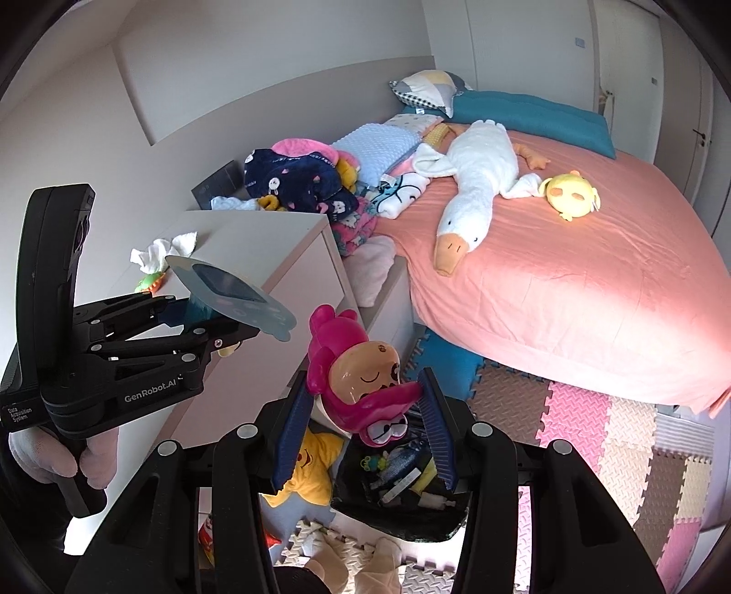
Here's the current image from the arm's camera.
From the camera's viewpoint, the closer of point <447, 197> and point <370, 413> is point <370, 413>.
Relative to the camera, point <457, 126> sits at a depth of 127.5 cm.
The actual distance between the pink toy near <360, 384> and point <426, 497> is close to 79.8 cm.
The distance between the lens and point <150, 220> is 52.6 cm.
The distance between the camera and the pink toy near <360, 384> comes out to 10.3 cm.
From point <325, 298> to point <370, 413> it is 38.8 cm.
